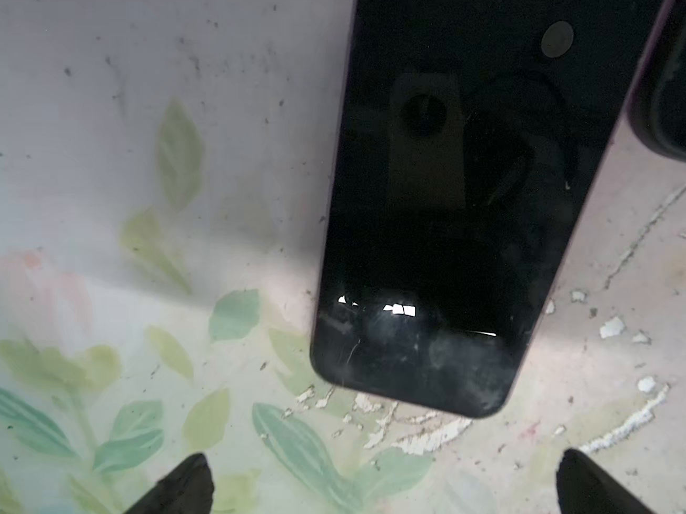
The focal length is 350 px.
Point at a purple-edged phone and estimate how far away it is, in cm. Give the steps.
Position in the image: (454, 180)
Endpoints: (339, 132), (595, 171)
Size in pixels = √((595 − 339)² + (171 − 132)²) = 259 px
True size ≈ 7.1 cm
Distance = focal length × true size ÷ size in pixels = 350 × 7.1 ÷ 259 = 9.6 cm
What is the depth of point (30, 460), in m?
0.173
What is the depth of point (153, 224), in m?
0.124
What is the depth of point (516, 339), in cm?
11.7
